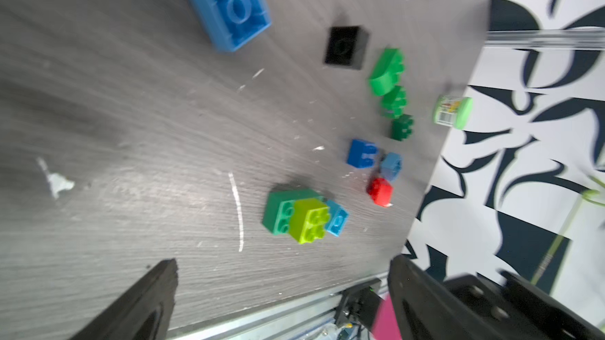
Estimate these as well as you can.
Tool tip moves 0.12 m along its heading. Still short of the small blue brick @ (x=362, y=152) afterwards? yes
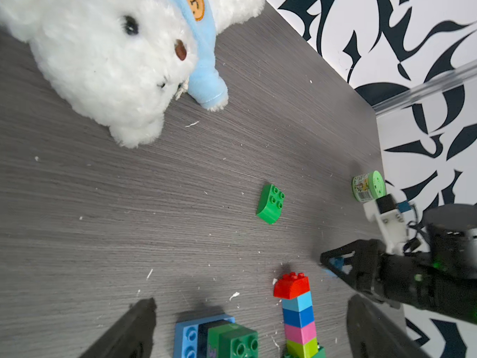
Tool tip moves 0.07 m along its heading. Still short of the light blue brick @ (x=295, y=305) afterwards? yes
